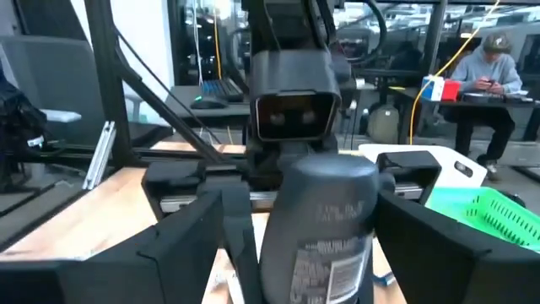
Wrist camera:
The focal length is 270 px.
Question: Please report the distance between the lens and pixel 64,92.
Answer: Around 145.2 cm

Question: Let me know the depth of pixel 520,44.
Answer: Around 286.5 cm

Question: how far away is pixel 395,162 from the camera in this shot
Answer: Around 16.4 cm

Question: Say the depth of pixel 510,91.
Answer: Around 223.4 cm

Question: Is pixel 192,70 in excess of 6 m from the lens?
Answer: No

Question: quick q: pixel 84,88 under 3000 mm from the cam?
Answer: Yes

